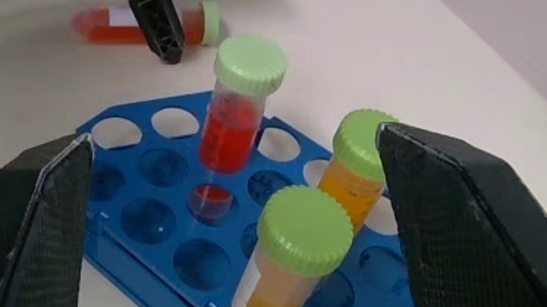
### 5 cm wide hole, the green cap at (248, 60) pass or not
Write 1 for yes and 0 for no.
1

